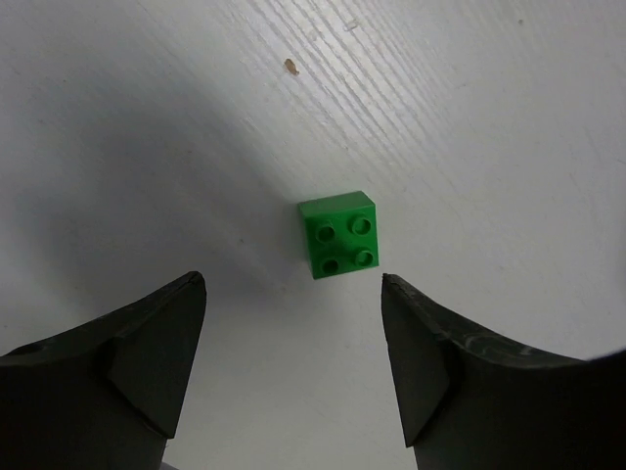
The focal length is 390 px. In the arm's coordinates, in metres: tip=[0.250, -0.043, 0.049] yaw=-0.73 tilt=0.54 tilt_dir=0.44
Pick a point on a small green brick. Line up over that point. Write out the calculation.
Small green brick: at (339, 222)
Where the gripper would land: (276, 242)
Offset right in the picture ≈ 0.024 m
Offset up in the picture ≈ 0.015 m
Picture right, in the arm's axes = (cos(yaw), sin(yaw)) = (cos(-0.73), sin(-0.73)) = (0.745, -0.667)
Picture up, in the arm's axes = (-sin(yaw), cos(yaw)) = (0.667, 0.745)
Move = offset right × picture right + offset up × picture up = 0.024 × (0.745, -0.667) + 0.015 × (0.667, 0.745) = (0.028, -0.005) m
Target = tip + move = (0.250, -0.043) + (0.028, -0.005) = (0.278, -0.048) m
Distance to move = √(0.028² + (-0.005)²) = 0.028 m
Already lined up (within 0.02 m)? 0.028 ≥ 0.02, so no
